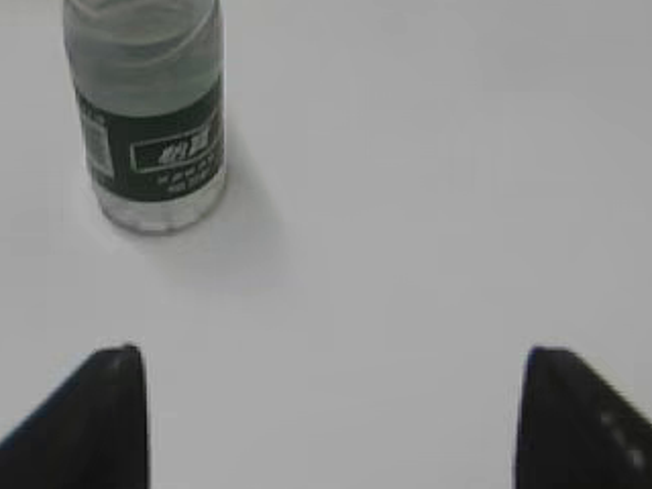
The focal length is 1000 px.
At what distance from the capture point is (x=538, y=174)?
0.439 meters

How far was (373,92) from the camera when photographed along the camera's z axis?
0.465 m

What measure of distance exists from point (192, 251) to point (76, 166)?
7.0cm

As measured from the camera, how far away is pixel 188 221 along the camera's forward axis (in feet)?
1.347

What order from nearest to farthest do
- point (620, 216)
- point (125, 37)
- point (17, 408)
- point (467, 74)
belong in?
point (125, 37)
point (17, 408)
point (620, 216)
point (467, 74)

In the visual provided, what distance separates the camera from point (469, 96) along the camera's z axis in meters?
0.465

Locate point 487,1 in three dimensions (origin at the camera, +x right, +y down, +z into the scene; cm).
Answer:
(8.3, -12.4, 50.5)

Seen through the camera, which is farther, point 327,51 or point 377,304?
point 327,51

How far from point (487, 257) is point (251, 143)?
0.116m

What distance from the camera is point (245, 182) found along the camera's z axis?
431 millimetres

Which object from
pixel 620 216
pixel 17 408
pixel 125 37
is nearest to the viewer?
pixel 125 37

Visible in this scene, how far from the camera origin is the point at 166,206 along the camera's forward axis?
1.302ft

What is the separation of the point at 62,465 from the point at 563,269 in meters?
0.342

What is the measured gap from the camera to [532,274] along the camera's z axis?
409 mm

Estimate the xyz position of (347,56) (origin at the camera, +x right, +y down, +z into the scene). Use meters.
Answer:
(0.010, -0.091, 0.478)

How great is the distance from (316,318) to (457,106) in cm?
13.2

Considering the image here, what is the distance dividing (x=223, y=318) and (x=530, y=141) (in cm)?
16.3

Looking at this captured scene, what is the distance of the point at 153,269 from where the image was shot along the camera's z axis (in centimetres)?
40.4

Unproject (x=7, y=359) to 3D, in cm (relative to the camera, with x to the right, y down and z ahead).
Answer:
(-11.9, 4.3, 37.8)

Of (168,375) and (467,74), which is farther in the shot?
(467,74)

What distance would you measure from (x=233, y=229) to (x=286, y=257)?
26mm

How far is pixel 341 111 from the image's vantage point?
45.7 centimetres

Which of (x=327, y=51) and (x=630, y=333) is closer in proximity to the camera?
(x=630, y=333)
